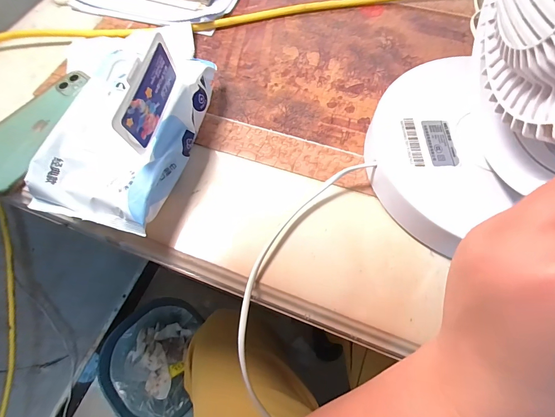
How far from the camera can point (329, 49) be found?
1.236ft

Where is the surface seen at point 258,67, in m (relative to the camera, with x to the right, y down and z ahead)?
(-0.022, -0.166, 0.365)

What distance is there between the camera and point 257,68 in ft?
1.198

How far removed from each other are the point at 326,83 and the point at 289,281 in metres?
0.229

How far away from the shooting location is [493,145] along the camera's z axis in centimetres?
25.9

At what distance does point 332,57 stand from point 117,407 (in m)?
0.790

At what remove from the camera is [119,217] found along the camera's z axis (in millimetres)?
253

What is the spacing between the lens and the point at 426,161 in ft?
0.860

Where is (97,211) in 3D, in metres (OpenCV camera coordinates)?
(-0.149, 0.003, 0.256)

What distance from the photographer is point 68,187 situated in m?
0.269

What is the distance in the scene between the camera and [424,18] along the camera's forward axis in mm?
402

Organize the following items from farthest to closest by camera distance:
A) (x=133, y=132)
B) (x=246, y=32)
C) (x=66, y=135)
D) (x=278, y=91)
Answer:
1. (x=246, y=32)
2. (x=278, y=91)
3. (x=66, y=135)
4. (x=133, y=132)

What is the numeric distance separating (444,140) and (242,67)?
0.776 ft

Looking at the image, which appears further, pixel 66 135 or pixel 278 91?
pixel 278 91

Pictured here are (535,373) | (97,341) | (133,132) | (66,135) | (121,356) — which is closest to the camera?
(535,373)

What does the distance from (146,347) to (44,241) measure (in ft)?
1.063

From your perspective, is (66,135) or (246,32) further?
(246,32)

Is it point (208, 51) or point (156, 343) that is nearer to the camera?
point (208, 51)

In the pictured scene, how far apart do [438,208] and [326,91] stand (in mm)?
182

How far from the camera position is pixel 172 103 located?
279 mm

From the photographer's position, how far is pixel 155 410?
2.195ft

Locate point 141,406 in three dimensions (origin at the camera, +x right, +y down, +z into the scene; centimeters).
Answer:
(-28.5, 41.5, 64.7)

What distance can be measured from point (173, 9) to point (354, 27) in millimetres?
241
